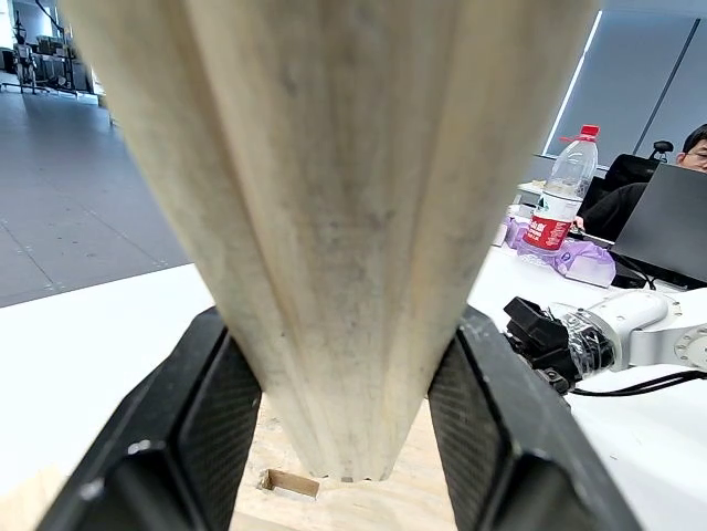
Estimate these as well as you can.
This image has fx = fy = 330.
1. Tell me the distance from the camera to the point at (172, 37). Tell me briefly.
Roughly 3.4 cm.
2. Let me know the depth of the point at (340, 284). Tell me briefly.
Approximately 5.4 cm.
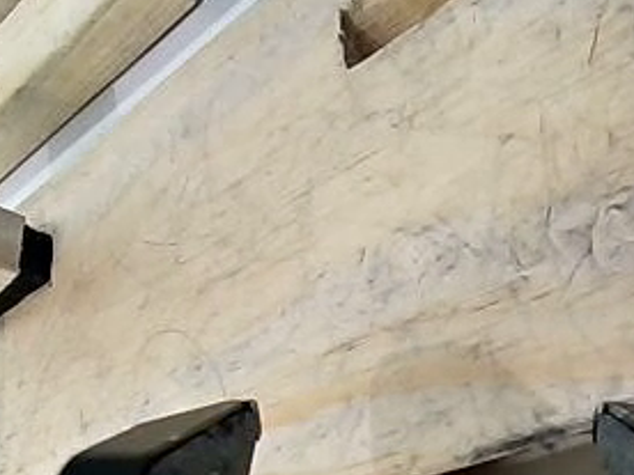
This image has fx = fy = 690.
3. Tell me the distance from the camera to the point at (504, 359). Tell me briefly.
Roughly 10.3 cm.
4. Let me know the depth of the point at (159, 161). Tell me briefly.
Approximately 19.0 cm.
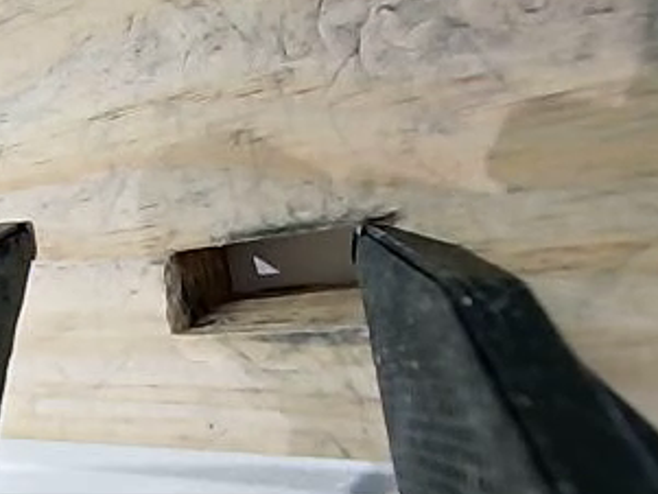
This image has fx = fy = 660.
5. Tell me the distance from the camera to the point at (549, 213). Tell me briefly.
Roughly 9.5 cm.
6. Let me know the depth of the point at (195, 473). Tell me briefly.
Approximately 11.8 cm.
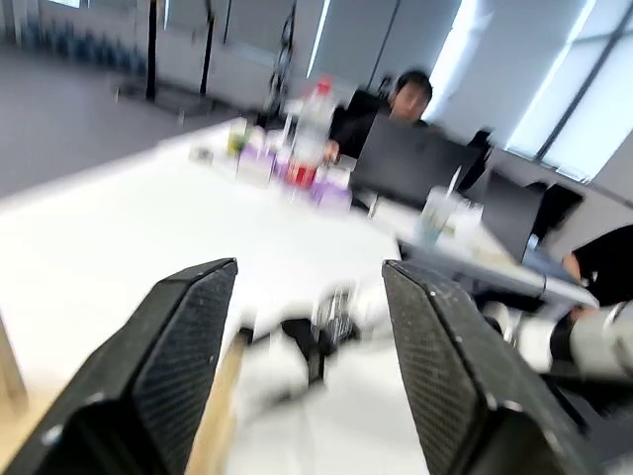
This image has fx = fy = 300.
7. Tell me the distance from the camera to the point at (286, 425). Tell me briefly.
Roughly 33.6 cm.
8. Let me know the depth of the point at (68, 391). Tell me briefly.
Approximately 4.9 cm.
